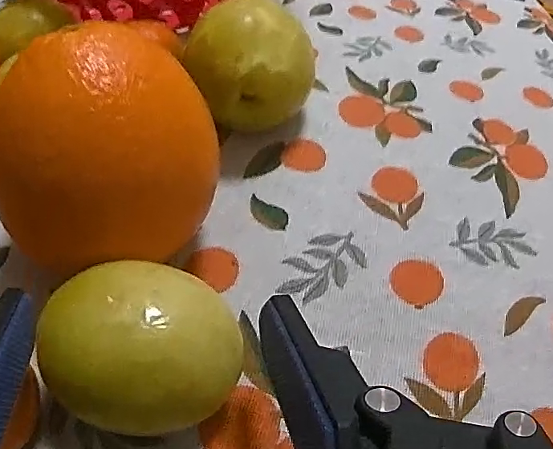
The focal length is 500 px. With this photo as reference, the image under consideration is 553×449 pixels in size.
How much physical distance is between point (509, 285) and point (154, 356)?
0.450ft

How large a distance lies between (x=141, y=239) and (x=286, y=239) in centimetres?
6.7

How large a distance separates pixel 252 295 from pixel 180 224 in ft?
0.13

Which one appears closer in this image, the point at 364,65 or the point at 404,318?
the point at 404,318

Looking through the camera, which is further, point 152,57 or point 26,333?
point 152,57

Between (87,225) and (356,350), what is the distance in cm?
9.5

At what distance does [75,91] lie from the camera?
4.76 inches

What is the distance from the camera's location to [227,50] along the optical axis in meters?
0.19

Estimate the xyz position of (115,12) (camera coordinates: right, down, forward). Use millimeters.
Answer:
(-89, -124, 257)

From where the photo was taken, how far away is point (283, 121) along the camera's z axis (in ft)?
0.71

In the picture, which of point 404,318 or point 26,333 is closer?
point 26,333

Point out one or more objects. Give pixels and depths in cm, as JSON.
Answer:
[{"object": "green fruit", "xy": [138, 347], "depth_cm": 11.0}]

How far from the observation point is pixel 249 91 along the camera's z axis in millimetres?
195

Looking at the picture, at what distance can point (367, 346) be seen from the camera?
162 millimetres

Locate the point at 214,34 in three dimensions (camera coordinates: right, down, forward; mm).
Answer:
(-24, -79, 194)

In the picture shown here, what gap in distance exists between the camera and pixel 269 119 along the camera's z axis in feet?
0.69

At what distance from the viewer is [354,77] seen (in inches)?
10.50

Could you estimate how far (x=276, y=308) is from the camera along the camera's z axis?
4.70 inches
